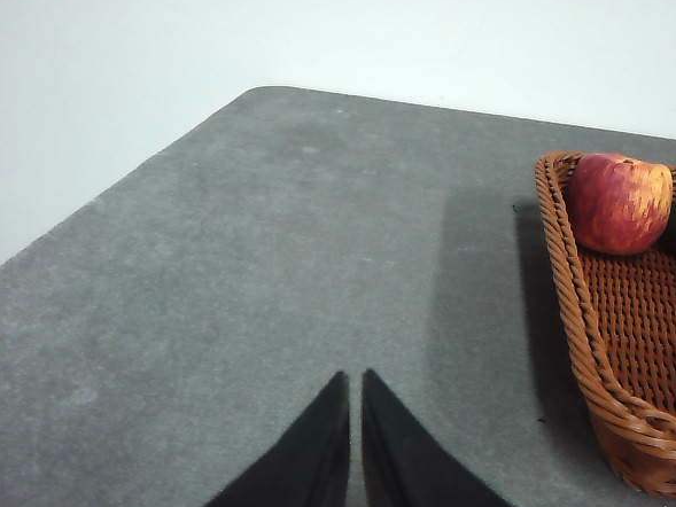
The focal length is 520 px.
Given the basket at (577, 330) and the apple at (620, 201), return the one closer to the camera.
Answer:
The basket
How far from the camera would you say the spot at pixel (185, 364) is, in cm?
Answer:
27.9 cm
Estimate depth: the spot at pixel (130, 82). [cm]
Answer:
75.4 cm
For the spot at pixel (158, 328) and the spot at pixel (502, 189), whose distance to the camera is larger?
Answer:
The spot at pixel (502, 189)
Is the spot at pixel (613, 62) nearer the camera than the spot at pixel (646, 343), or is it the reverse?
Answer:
The spot at pixel (646, 343)
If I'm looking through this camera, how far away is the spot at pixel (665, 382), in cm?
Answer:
27.6 cm
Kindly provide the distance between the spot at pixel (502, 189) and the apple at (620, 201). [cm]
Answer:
15.3 cm
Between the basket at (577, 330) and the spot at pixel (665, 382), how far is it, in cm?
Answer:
8.8 cm
